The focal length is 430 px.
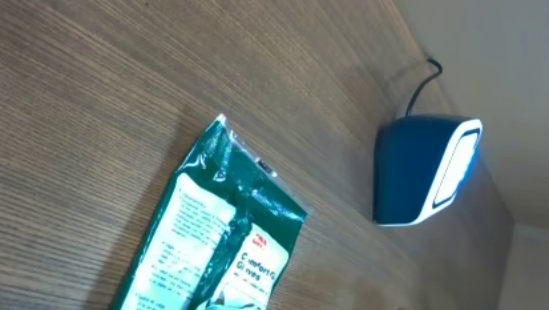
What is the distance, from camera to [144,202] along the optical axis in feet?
0.836

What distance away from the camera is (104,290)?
23.6cm

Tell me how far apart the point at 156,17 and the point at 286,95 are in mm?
130

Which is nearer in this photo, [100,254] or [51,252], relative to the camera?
[51,252]

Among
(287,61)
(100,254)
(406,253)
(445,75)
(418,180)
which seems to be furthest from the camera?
(445,75)

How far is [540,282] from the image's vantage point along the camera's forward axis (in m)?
0.955

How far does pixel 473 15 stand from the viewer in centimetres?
49.1

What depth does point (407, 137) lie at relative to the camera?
17.48 inches

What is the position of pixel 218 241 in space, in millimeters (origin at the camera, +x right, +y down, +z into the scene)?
(-38, 58, 286)

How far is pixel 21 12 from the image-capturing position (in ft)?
0.658

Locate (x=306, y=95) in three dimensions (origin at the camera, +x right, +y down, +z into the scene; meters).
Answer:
(0.027, -0.051, 0.376)

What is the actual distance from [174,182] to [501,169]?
711 mm

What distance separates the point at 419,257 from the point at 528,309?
20.89 inches

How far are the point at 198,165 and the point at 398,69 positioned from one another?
0.315 meters

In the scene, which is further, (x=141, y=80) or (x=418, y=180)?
(x=418, y=180)

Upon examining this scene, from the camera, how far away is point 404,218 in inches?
17.67

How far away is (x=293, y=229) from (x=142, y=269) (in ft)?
0.447

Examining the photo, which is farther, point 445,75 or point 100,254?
point 445,75

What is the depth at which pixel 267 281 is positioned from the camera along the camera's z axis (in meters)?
0.323

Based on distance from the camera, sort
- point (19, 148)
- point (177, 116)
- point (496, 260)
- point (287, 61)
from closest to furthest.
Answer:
point (19, 148) → point (177, 116) → point (287, 61) → point (496, 260)

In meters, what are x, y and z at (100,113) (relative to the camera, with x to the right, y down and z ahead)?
(-0.095, -0.023, 0.232)

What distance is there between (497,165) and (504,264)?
0.322 m

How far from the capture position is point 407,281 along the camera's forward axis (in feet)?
1.869
